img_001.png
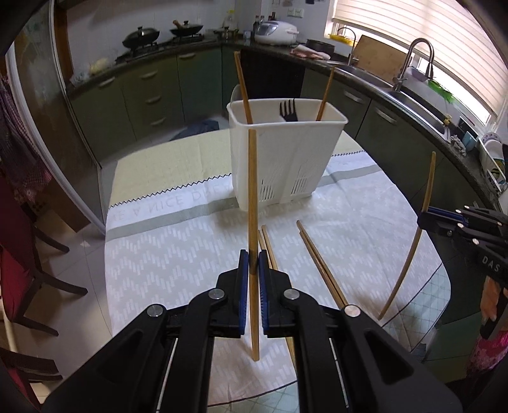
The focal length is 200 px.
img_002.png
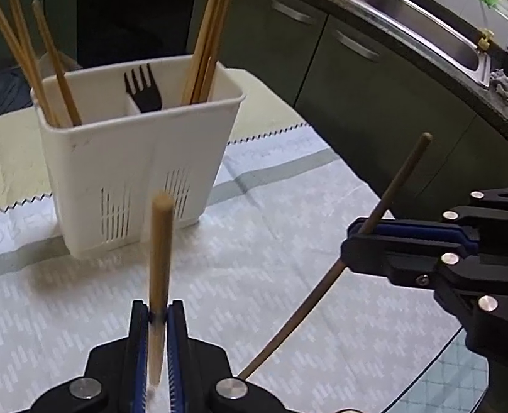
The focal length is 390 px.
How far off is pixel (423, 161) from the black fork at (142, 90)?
77.1 centimeters.
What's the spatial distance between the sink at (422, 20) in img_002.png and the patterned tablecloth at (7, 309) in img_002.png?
124.2 centimeters.
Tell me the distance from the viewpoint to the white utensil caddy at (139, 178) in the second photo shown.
27.1 centimeters.
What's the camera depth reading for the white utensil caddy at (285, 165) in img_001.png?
24.2 centimeters.
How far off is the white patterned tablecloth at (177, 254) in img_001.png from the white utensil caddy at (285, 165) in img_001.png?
19.2 centimeters.
